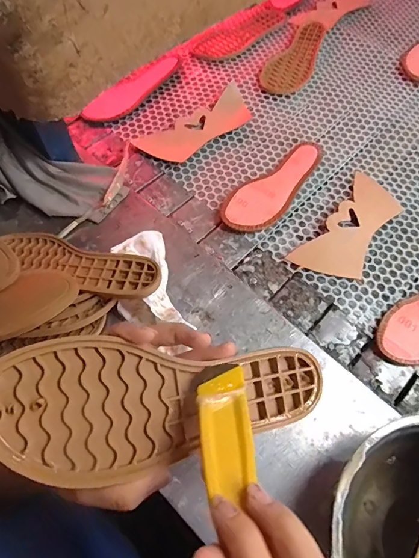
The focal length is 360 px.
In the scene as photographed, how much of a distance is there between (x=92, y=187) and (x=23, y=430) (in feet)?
1.253

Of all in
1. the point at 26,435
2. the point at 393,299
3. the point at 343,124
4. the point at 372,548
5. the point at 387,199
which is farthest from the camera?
the point at 343,124

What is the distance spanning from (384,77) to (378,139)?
162 millimetres

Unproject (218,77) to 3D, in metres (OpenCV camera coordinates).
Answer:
(0.016, -0.375, 0.668)

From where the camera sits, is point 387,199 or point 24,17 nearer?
point 24,17

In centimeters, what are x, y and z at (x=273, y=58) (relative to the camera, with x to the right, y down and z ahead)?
(12.1, -42.2, 68.6)

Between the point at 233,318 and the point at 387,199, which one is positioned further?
the point at 387,199

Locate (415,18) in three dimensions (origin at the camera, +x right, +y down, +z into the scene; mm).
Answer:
(437, -553, 764)

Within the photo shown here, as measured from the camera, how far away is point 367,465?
0.365 metres

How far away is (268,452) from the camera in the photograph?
0.379m

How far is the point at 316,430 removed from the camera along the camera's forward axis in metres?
0.390

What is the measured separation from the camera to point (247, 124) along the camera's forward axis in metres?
0.621

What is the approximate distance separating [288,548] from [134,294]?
285 mm

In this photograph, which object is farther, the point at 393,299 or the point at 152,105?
the point at 152,105

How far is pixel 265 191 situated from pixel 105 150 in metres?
0.274

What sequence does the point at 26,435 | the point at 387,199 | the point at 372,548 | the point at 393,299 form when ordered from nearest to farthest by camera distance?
the point at 26,435 → the point at 372,548 → the point at 393,299 → the point at 387,199

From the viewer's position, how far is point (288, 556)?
16.9 centimetres

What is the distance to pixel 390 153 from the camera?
0.611m

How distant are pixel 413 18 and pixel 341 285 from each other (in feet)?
2.224

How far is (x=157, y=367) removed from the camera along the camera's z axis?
9.44 inches

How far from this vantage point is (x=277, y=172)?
569 millimetres

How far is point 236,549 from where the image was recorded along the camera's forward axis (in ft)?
0.552

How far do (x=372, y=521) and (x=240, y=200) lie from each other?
0.420 meters
